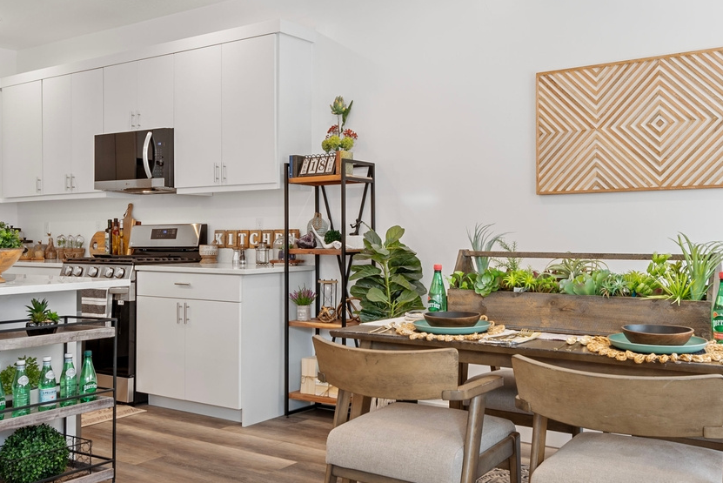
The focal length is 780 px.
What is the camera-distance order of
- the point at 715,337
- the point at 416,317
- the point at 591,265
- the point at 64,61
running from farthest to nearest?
the point at 64,61, the point at 591,265, the point at 416,317, the point at 715,337

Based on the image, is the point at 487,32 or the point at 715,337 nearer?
the point at 715,337

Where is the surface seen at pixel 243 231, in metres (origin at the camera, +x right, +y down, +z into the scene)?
(-0.81, -0.07, 5.34)

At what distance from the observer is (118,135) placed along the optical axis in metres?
5.53

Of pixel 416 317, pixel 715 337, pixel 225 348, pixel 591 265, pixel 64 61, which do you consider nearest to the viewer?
pixel 715 337

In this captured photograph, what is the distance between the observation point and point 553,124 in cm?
401

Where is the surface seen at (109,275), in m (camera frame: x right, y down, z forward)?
(-1.71, 0.23, 5.32)

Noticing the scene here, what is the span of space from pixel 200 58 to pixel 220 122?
0.47 metres

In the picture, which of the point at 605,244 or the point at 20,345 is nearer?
the point at 20,345

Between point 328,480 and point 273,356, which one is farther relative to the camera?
point 273,356

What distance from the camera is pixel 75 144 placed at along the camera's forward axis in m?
5.98

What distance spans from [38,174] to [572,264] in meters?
4.72

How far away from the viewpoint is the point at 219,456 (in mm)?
3911

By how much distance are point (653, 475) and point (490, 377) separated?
23.7 inches

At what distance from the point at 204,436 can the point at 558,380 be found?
2.79 metres

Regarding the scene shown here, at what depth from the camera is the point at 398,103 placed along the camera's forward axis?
464cm

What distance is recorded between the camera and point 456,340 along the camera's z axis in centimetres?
255

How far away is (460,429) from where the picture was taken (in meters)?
2.33

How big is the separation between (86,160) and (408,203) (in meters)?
2.72

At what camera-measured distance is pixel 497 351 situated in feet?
7.91

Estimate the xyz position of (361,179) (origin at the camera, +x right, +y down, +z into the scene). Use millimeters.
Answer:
(3, -364, 4559)

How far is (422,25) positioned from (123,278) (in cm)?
245

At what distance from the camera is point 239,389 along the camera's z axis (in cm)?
450
